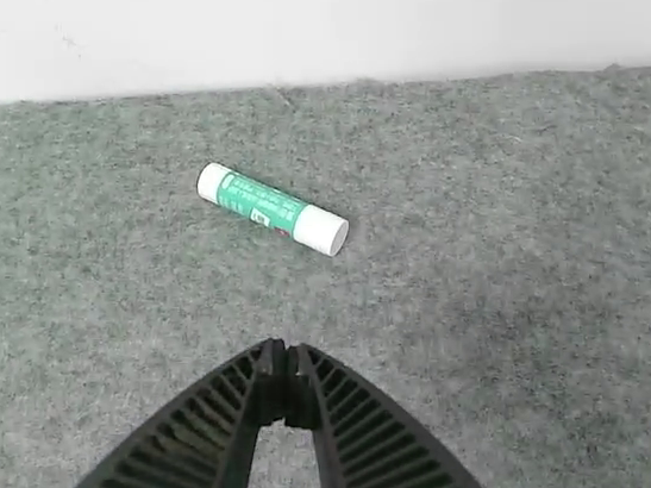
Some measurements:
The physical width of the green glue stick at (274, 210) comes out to 0.8 inches.
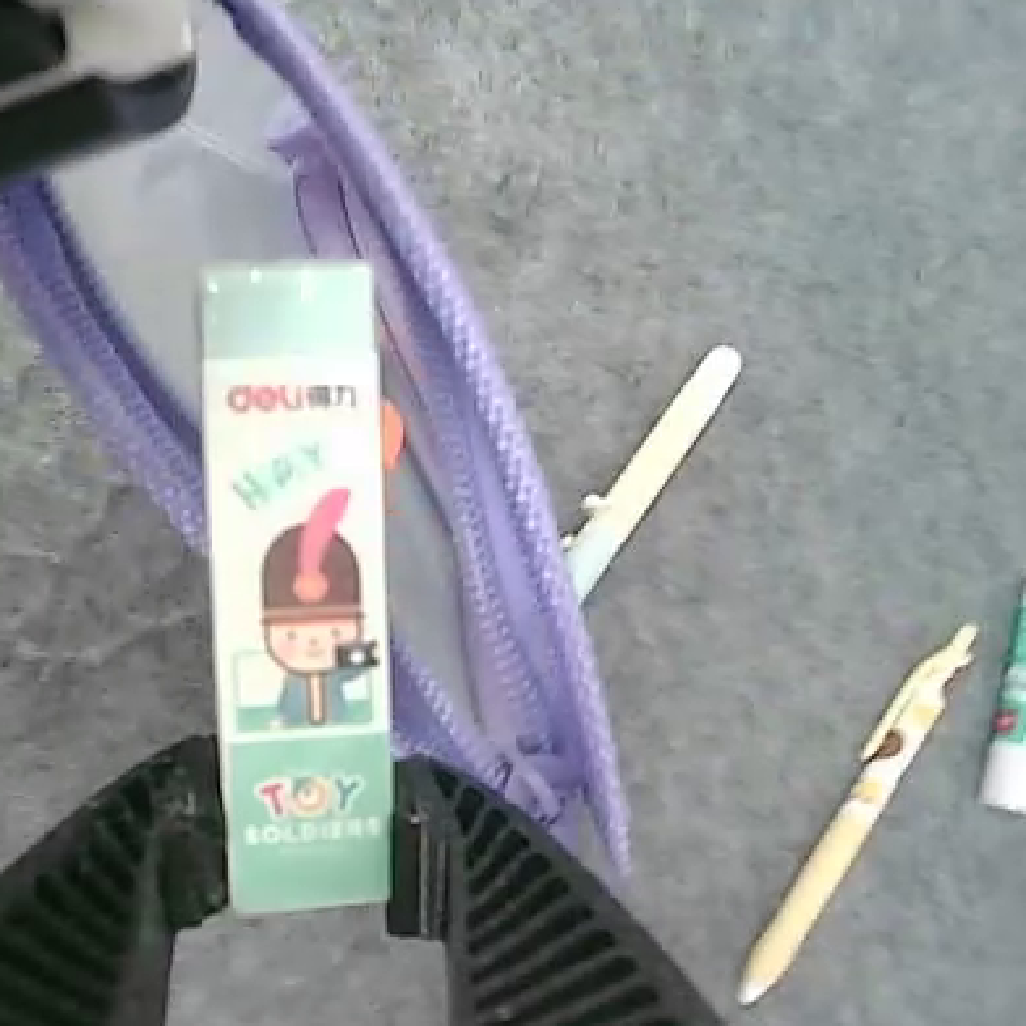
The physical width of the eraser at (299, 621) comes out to 0.7 inches.
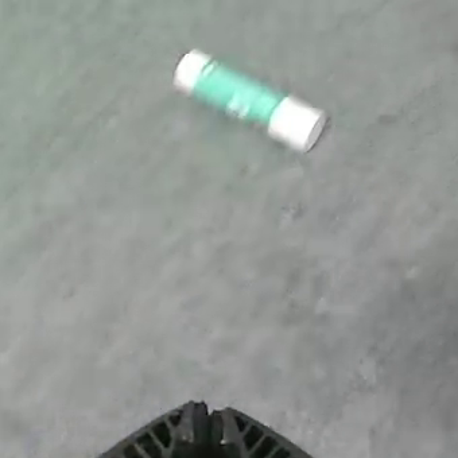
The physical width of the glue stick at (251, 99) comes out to 0.9 inches.
